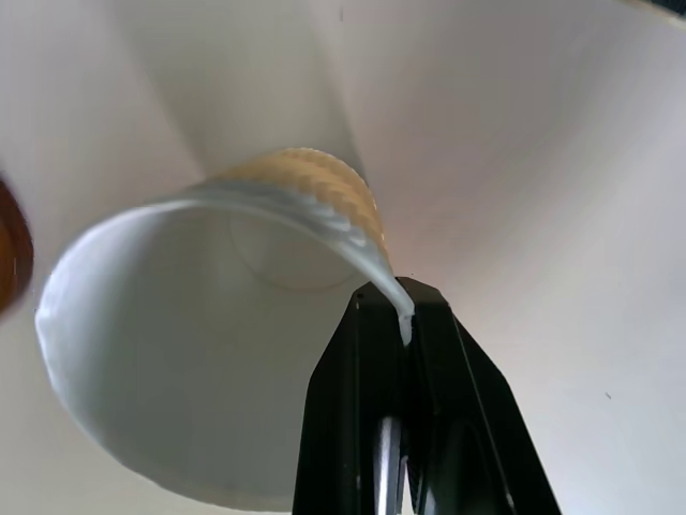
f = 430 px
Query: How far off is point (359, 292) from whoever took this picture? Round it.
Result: 8 cm
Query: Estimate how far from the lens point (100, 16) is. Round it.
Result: 14 cm
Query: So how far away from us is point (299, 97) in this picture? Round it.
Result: 14 cm
